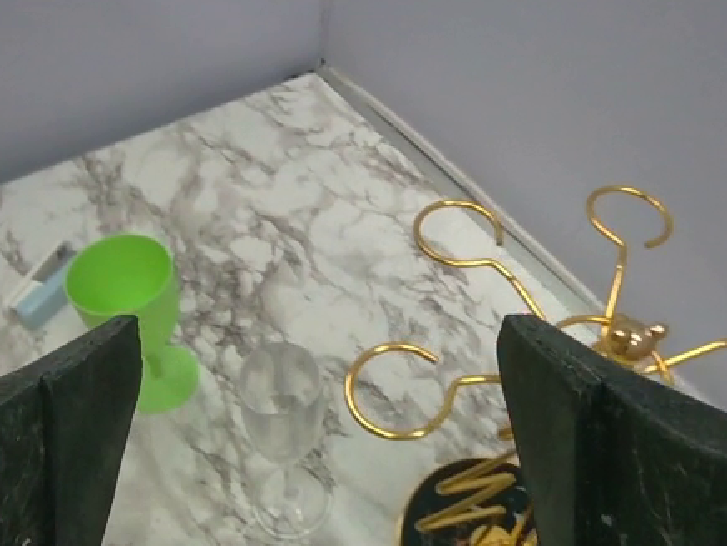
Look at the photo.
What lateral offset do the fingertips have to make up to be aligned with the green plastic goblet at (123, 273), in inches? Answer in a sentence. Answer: The side offset from the fingertips to the green plastic goblet at (123, 273) works out to 7.0 inches left.
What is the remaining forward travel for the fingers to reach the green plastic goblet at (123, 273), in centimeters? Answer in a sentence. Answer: Along where the gripper points, the separation between its tips and the green plastic goblet at (123, 273) is 25.1 centimeters.
